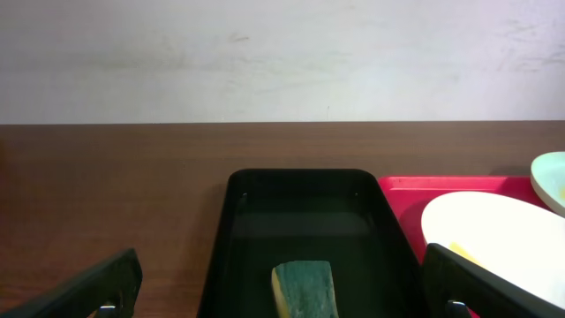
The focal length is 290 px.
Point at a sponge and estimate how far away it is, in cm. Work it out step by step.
Position in the image: (301, 277)
Edges: (273, 289), (333, 289)
Size in the image = 333 - 273 = 60 px
Physical size ~ 5.2 cm
Distance = focal length * physical size / size in the image = 290 * 5.2 / 60 = 25.1 cm
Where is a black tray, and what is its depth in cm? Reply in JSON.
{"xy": [303, 215], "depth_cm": 36.5}
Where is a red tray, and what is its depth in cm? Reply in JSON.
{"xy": [410, 191], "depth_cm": 41.2}
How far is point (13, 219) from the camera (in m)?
0.353
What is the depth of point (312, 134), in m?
0.582
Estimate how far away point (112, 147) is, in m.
0.521
